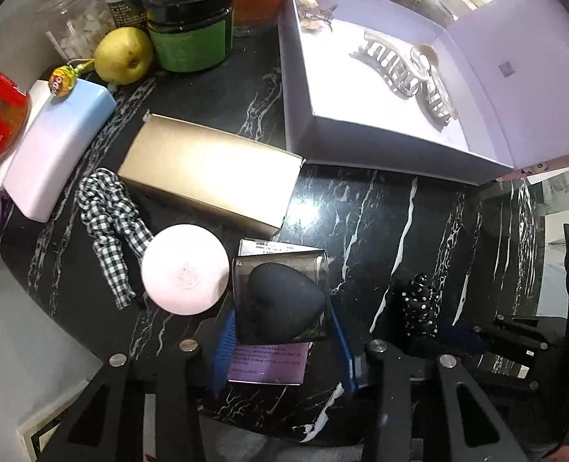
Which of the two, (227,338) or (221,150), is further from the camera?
(221,150)

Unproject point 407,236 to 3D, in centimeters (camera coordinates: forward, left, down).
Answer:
(17.7, -9.9, 0.4)

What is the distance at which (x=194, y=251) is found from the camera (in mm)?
119

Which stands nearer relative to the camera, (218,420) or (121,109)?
(218,420)

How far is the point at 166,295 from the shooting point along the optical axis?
112 millimetres

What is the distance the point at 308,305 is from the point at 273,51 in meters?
0.22

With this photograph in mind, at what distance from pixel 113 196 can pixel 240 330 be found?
109mm

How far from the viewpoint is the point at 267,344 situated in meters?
0.10

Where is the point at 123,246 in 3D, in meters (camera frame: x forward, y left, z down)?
(0.138, 0.109, 0.010)

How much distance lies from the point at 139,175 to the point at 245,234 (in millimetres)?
75

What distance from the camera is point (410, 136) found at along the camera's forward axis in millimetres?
127

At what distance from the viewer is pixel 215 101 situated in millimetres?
166

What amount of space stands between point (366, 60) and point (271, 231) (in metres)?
0.21

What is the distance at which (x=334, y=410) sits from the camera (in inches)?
5.72

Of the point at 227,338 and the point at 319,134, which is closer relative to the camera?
the point at 227,338

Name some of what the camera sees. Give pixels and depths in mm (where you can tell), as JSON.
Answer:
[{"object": "black marble worktop", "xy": [380, 226], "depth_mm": 174}, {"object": "open lilac box", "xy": [380, 155], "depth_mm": 155}, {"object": "round pink compact", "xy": [185, 275], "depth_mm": 117}, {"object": "clear sponge case", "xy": [280, 299]}, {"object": "purple carton", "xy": [268, 364], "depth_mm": 130}]

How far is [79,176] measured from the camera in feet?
0.45

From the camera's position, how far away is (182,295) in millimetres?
116
